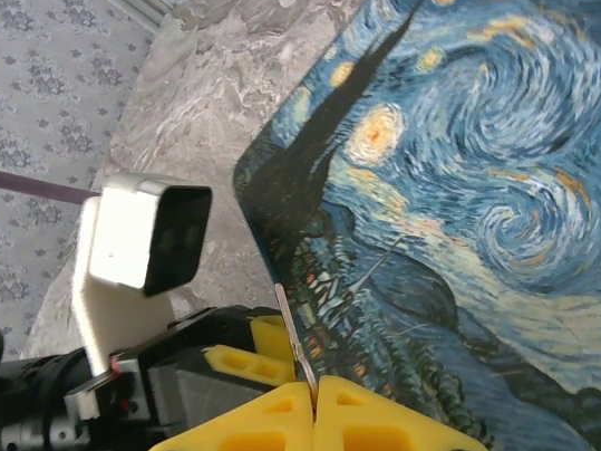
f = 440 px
**Question:** The surface at x=225, y=246 and the surface at x=174, y=408: distance?
1) 3.5 in
2) 7.2 in
3) 14.9 in
**Answer:** 2)

**Question:** How far away from the viewer does the surface at x=354, y=96 sit?
1) 6.2 in
2) 12.7 in
**Answer:** 1)

**Question:** What distance separates the surface at x=354, y=96 from the surface at x=134, y=304?
1) 4.5 in
2) 6.5 in
3) 3.1 in
4) 9.4 in
**Answer:** 1)

